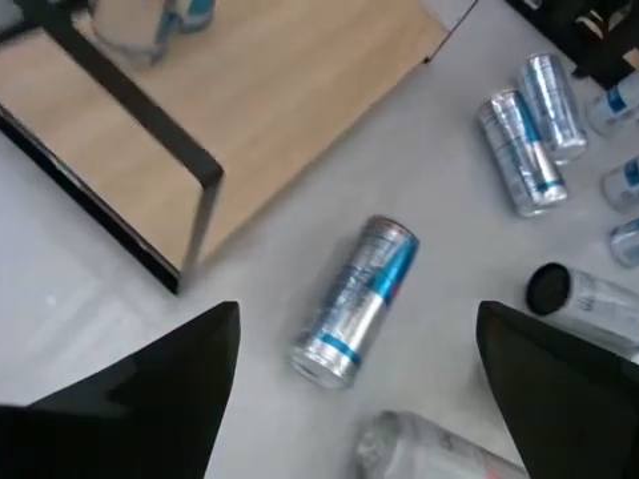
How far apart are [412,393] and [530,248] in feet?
0.752

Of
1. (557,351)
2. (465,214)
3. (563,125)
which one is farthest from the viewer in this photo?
(563,125)

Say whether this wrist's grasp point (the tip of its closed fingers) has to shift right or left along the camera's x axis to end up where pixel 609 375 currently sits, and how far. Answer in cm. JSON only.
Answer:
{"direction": "right", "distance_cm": 3.7}

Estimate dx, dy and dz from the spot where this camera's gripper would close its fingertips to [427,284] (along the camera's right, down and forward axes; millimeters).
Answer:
(93, 22, 299)

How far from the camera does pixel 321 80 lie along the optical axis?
0.390m

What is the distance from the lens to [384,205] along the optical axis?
1.395 ft

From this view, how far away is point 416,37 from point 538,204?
221mm

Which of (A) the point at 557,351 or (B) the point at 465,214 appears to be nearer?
(A) the point at 557,351

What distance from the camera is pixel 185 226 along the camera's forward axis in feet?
0.962

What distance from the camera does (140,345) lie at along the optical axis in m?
0.299

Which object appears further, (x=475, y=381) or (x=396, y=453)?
(x=475, y=381)

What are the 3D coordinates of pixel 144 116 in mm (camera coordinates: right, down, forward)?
(-67, -47, 164)

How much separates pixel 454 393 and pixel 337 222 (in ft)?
0.597

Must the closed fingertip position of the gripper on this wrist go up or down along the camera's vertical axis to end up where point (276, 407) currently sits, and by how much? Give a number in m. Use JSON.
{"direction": "down", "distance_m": 0.104}

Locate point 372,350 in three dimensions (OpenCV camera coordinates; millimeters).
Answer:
(44, 93, 361)

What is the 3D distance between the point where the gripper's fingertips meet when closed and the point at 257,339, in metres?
0.234

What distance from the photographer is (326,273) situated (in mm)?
374

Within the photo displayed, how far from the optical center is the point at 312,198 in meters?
0.396

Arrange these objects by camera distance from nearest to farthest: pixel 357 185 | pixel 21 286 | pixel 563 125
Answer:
pixel 21 286, pixel 357 185, pixel 563 125

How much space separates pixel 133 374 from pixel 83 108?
291 millimetres

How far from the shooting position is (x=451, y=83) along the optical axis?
535mm

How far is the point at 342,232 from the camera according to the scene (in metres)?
0.395

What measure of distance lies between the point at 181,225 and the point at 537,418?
0.255m

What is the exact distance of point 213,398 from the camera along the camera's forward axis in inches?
3.41

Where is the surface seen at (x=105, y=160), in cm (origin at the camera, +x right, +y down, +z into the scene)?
(-14.5, -5.4, 29.0)

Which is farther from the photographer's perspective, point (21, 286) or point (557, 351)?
point (21, 286)

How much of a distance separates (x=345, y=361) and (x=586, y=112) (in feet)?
1.806
